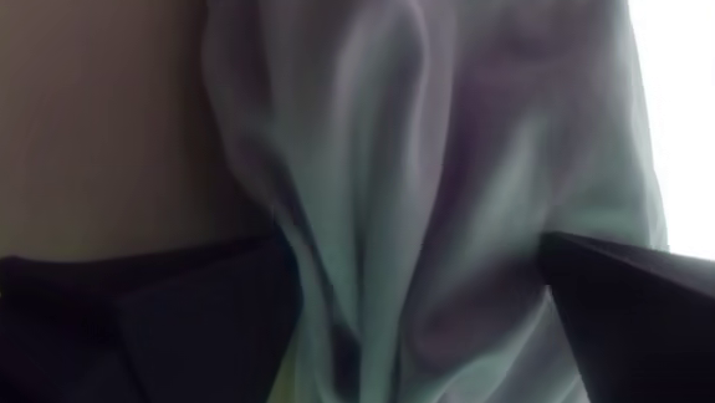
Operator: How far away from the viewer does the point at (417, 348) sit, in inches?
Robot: 3.4
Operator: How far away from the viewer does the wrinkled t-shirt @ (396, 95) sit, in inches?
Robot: 3.1
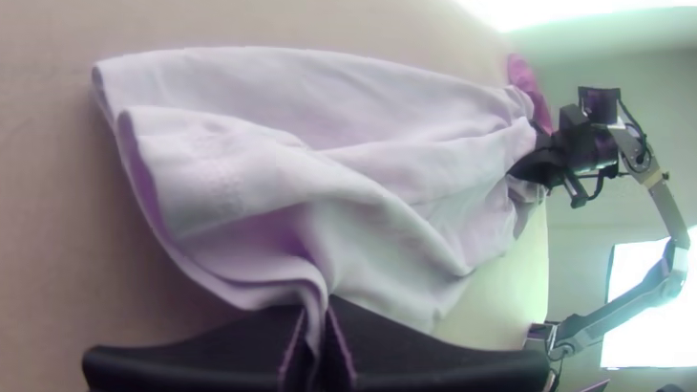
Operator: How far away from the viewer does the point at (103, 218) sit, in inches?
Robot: 4.0
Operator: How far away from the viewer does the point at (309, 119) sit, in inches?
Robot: 7.0
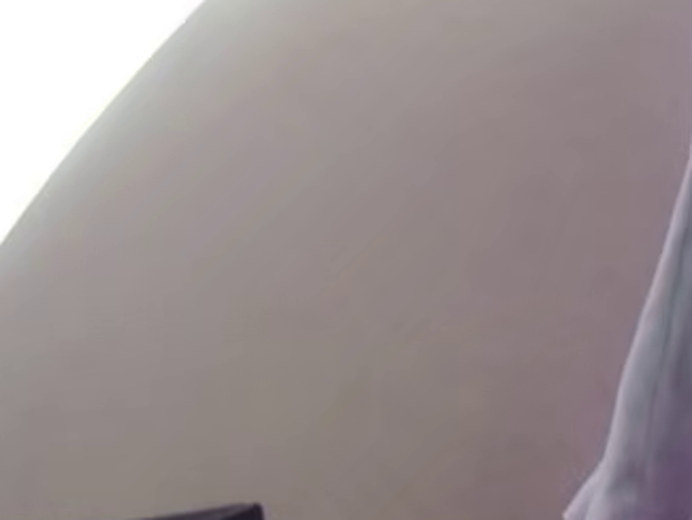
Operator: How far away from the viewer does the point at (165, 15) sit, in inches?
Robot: 22.6
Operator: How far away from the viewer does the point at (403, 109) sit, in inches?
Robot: 15.0
